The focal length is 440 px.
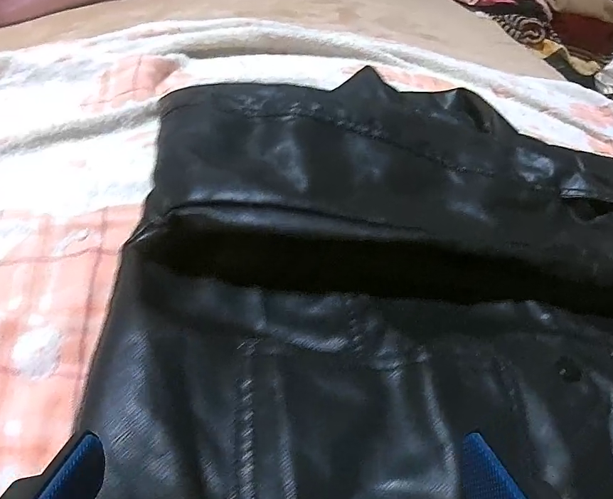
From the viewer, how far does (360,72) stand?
41.9cm

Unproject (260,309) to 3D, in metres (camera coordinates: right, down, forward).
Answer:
(-0.022, 0.028, 0.207)

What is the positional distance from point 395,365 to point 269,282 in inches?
3.02

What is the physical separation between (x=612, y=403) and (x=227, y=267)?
0.735ft

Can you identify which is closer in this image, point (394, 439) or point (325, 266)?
point (394, 439)

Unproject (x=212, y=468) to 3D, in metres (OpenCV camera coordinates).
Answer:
(-0.032, 0.074, 0.134)

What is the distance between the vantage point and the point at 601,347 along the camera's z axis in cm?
22.5

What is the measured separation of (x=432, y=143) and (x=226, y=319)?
207 mm

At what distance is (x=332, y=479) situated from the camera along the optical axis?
0.142 m

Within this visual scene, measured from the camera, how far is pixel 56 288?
7.95 inches

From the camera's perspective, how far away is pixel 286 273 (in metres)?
0.224

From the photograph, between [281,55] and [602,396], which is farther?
[281,55]

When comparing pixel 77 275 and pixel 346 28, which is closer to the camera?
pixel 77 275

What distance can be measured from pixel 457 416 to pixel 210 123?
224mm

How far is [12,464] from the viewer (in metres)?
0.127

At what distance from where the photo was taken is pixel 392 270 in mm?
229

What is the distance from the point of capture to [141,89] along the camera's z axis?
0.373m

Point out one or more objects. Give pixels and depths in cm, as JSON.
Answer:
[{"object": "black leather jacket", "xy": [387, 360], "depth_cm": 19.0}]
